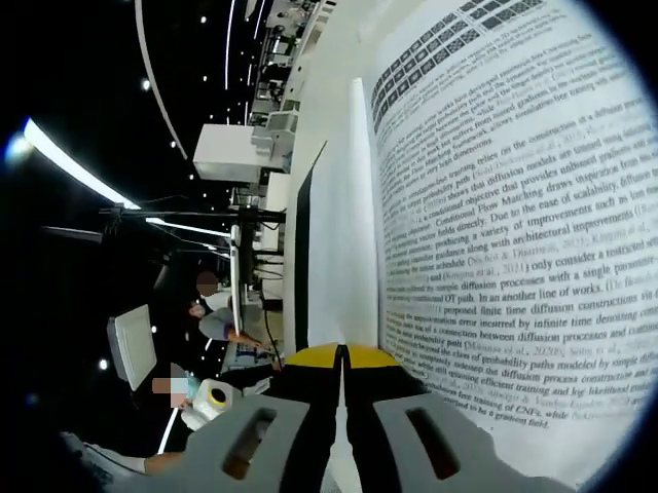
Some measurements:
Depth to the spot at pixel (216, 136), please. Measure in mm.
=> Approx. 3528 mm.
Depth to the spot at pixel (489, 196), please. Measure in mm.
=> Approx. 47 mm.
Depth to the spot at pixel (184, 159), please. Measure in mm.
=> Approx. 3322 mm.
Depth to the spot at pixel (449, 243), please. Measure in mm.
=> Approx. 62 mm.
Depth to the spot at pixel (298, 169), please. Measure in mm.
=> Approx. 437 mm.
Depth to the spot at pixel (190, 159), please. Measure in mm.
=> Approx. 3560 mm.
